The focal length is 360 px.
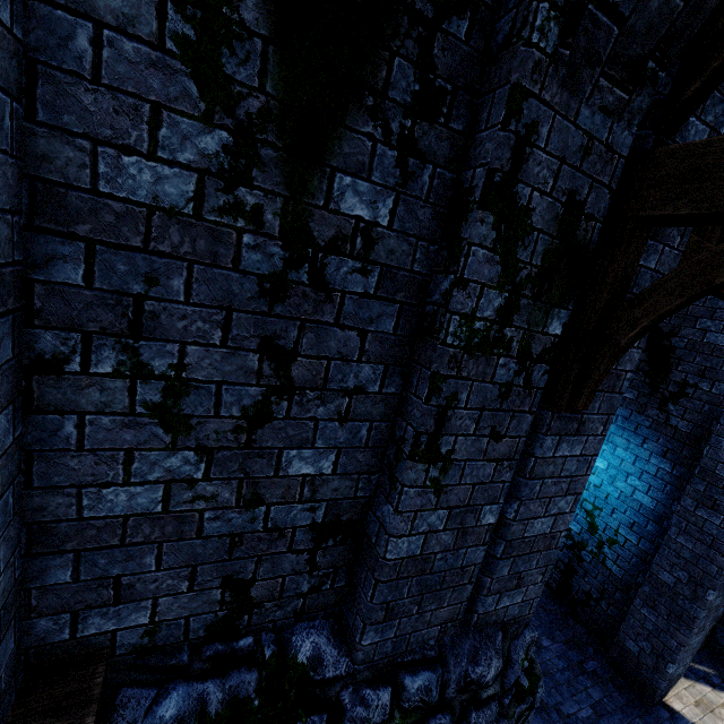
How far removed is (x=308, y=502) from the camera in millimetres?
2346

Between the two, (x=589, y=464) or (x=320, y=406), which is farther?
(x=589, y=464)

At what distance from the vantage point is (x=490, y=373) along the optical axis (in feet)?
7.36

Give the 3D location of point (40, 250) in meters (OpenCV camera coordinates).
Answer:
(-1.28, -0.44, 1.44)

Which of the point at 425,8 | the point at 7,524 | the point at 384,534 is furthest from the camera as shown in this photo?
the point at 384,534

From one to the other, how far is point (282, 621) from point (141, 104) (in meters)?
3.09

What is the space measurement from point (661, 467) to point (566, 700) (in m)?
4.23

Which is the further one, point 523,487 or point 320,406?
point 523,487

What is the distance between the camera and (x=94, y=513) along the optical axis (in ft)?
6.01

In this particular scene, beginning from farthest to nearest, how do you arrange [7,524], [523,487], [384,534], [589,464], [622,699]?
1. [622,699]
2. [589,464]
3. [523,487]
4. [384,534]
5. [7,524]

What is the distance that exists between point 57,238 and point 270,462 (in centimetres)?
146

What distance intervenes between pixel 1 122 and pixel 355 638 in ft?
10.8

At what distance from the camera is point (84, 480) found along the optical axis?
1.77 meters

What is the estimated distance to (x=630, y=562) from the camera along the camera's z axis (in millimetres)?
6848

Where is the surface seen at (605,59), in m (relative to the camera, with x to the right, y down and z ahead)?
(1.24, -1.54, 1.84)

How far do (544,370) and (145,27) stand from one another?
2664 mm

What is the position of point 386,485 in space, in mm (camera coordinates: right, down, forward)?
(162, 825, 2412)

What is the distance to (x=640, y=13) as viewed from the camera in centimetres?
178

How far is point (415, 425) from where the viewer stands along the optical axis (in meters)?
2.18

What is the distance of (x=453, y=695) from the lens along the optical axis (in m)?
2.86

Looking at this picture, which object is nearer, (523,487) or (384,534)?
(384,534)

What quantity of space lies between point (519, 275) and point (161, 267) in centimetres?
188

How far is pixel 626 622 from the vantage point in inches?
258
